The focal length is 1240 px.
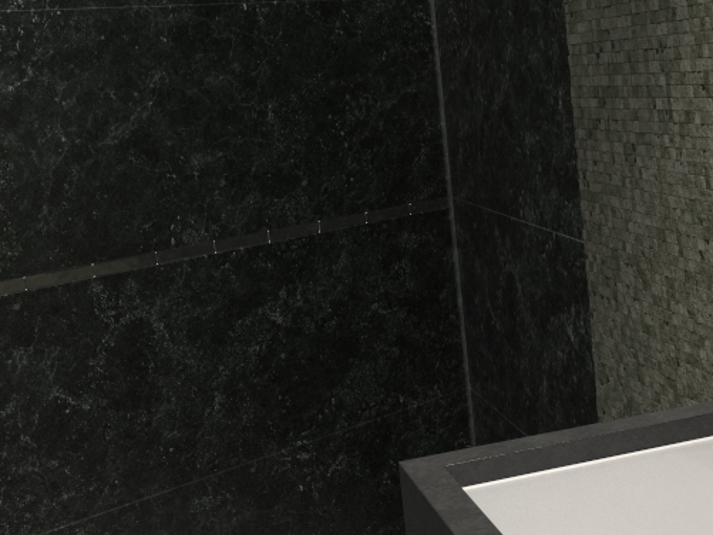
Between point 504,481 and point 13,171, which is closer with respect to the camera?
point 504,481

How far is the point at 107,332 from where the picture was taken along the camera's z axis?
114 inches

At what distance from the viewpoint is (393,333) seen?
11.1ft

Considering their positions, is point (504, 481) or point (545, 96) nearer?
point (504, 481)

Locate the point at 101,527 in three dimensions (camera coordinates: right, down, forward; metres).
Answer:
(-0.55, 0.57, 2.93)

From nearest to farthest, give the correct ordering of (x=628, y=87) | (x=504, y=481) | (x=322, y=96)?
(x=504, y=481)
(x=628, y=87)
(x=322, y=96)

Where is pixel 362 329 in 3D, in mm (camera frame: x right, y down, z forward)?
(18, 162, 3326)

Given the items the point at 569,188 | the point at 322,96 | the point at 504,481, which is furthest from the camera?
the point at 322,96

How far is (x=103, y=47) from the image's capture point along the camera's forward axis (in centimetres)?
285

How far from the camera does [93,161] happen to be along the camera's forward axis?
286 centimetres

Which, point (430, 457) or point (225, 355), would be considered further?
point (225, 355)

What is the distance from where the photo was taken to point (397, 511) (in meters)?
3.44

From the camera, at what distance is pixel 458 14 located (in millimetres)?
3154

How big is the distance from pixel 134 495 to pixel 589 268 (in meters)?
1.20

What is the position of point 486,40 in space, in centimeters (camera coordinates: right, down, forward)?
(31, -54, 295)

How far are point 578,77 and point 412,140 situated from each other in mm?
1054

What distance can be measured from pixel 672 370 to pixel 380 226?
1.35 metres

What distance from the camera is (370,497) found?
3383 mm

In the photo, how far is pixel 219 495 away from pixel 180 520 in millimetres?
110

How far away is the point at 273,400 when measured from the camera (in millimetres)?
3178

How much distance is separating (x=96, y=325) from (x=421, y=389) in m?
0.96

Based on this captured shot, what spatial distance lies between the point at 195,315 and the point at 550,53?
1.07m

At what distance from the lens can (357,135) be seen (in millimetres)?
3275
